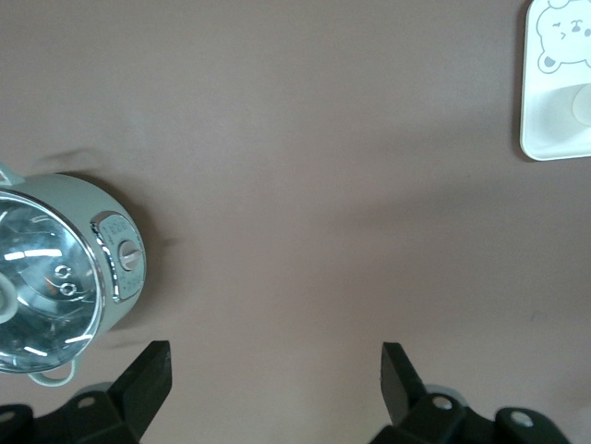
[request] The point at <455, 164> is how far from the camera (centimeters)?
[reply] 51.9 cm
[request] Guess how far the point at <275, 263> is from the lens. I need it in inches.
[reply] 22.1 in
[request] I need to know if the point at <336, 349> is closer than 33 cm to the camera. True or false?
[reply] False
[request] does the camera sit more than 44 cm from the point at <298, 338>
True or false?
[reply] True
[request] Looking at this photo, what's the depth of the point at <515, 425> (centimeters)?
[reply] 9.3 cm
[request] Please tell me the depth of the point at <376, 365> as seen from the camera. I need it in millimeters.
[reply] 600 mm
